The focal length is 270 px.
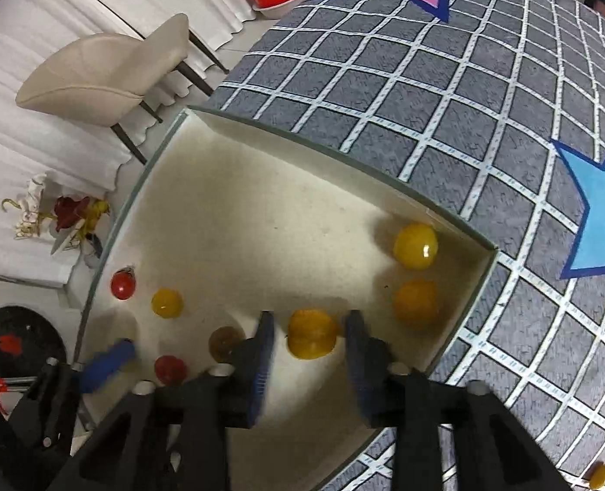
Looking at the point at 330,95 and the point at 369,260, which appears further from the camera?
the point at 330,95

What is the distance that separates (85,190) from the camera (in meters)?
1.108

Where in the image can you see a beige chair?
(102, 72)

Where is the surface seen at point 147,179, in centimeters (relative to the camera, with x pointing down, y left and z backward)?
(-5.0, 11.6, -17.3)

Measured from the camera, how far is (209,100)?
0.699ft

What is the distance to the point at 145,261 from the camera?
189 mm

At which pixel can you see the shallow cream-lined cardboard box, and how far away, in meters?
[271, 182], 0.163 meters

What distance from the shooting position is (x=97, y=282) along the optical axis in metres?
0.172

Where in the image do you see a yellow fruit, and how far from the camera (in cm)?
(311, 333), 11.7 cm

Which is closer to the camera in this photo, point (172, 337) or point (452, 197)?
point (452, 197)

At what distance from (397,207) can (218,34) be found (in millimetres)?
1630

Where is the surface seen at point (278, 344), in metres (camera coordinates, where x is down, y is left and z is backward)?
(0.054, 0.013, -0.139)

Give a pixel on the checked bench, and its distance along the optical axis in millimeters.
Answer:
[446,107], 135 millimeters

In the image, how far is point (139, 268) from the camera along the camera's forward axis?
0.191 metres

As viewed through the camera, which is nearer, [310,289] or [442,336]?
[442,336]

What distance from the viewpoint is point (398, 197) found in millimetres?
112

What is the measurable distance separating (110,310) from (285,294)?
17.2 centimetres

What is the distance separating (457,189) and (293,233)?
0.311 feet

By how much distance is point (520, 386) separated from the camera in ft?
0.294

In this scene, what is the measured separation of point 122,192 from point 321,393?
1.506 m

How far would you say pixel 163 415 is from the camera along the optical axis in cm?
6.3
